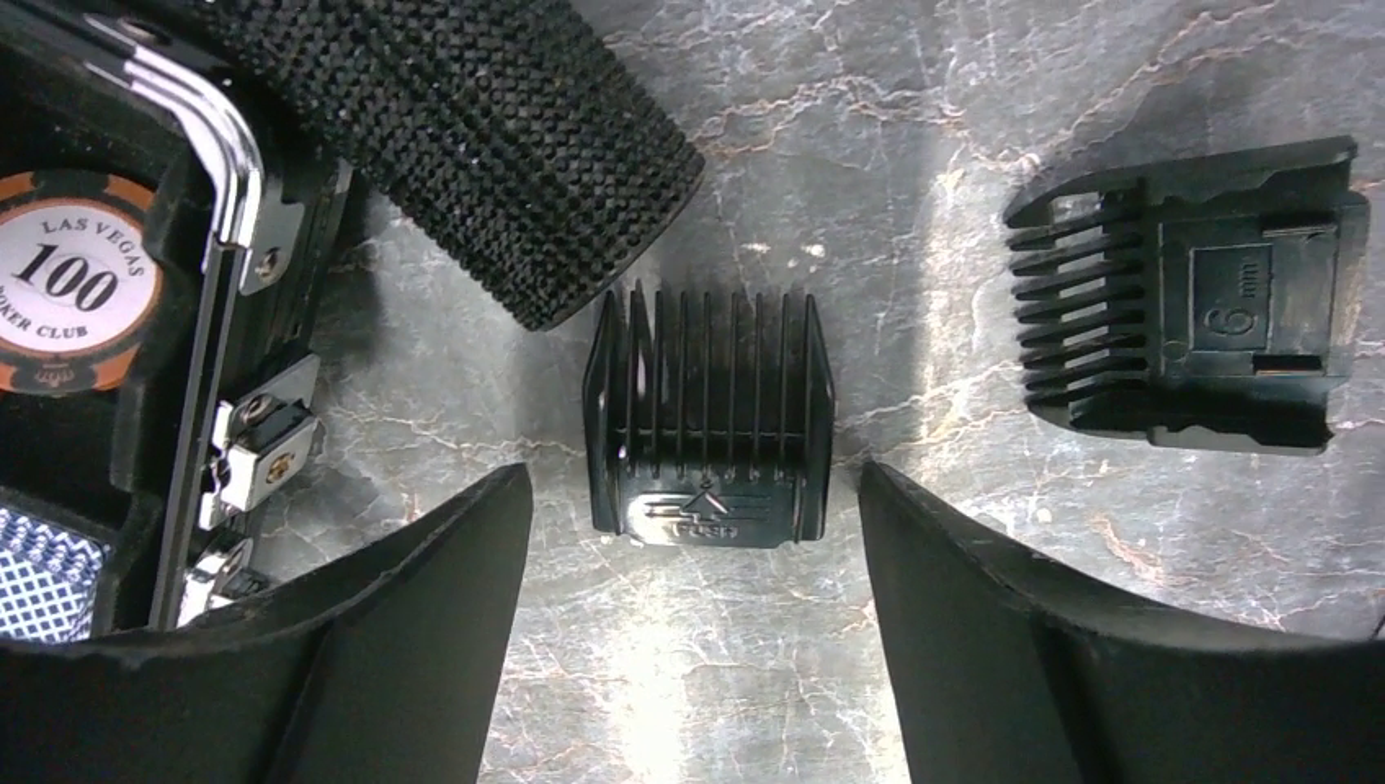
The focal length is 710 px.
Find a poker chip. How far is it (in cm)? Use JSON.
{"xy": [79, 270], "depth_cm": 11.7}
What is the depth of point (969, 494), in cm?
15.1
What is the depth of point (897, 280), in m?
0.131
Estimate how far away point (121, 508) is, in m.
0.141
